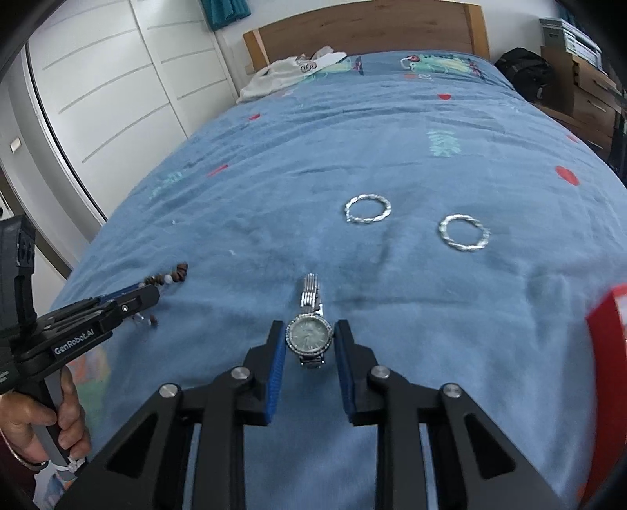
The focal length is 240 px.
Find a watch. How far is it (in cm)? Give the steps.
Pixel: (308, 333)
Edges: (296, 315), (331, 328)
Span in the image = √((331 − 296)² + (328 − 315)²) = 37 px
Real span ≈ 1.9 cm
Distance from the camera = focal length × real span ÷ span in the image = 240 × 1.9 ÷ 37 = 12.3 cm
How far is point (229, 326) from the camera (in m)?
0.16
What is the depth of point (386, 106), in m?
0.39
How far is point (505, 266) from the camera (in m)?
0.13
